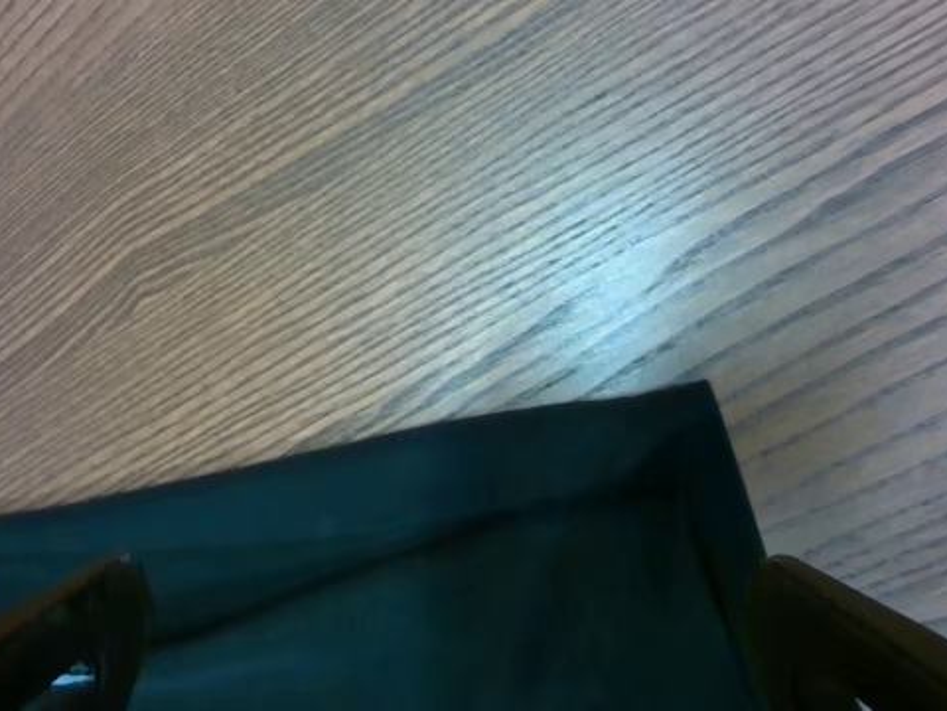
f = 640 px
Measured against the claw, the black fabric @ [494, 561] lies right.
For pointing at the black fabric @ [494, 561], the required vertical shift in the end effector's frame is down.
